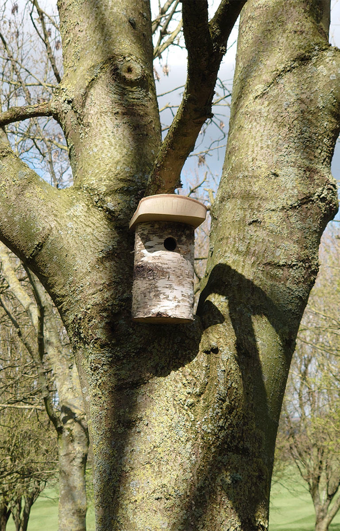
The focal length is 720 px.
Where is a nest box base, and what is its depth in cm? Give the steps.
Pixel: (162, 320)
Edge pixels: (132, 319), (192, 321)
Span in pixels = sqrt((192 - 132)^2 + (321 - 319)^2) = 60 px
Real span ≈ 12.2 cm
Distance = focal length * real span / span in pixels = 720 * 12.2 / 60 = 146.4 cm
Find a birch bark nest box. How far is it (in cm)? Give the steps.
Pixel: (164, 257)
Edge pixels: (160, 322), (170, 194)
Span in pixels = sqrt((170 - 160)^2 + (322 - 194)^2) = 128 px
Real span ≈ 27.4 cm
Distance = focal length * real span / span in pixels = 720 * 27.4 / 128 = 154.1 cm
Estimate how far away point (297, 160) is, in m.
1.567
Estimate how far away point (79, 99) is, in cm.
177.6
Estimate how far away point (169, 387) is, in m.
1.403
